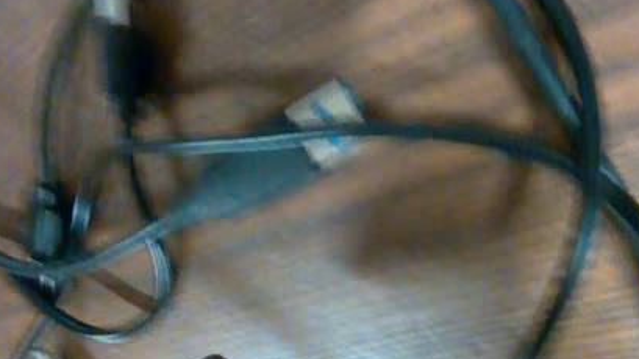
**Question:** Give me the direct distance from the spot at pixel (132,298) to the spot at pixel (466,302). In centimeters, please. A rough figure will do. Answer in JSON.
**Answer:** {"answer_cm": 9}

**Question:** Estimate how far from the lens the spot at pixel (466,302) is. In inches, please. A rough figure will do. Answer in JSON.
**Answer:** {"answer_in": 4}

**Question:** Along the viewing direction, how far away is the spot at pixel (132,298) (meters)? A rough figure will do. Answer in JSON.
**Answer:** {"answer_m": 0.14}

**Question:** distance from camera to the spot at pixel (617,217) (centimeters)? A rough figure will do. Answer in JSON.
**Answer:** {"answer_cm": 8}

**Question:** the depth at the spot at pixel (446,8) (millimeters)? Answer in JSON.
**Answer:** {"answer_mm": 90}

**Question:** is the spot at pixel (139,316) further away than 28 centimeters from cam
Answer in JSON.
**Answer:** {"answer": false}

